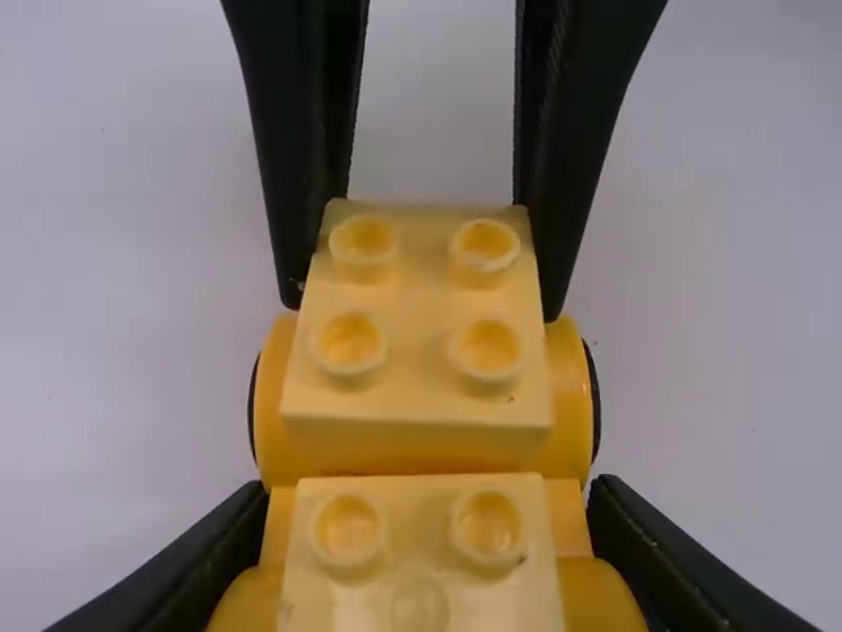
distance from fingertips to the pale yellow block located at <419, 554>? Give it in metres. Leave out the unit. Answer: 0.04
